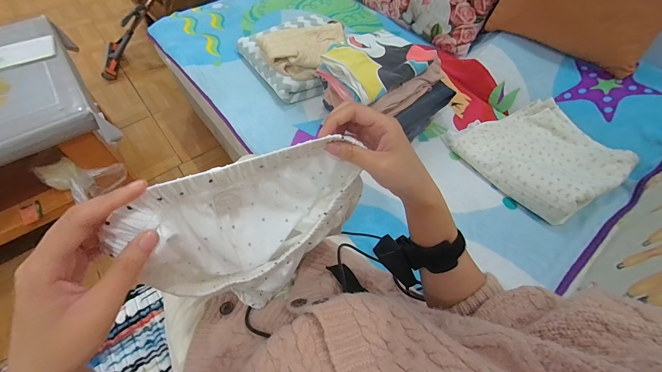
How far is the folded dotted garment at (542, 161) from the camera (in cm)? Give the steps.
Edges: (446, 135), (638, 161)
Real size ~ 48.8 cm
Apparent size = sqrt((638 - 446)**2 + (161 - 135)**2) = 194 px
Focal length ~ 300 px
Depth = focal length * real size / apparent size = 300 * 48.8 / 194 = 75.5 cm
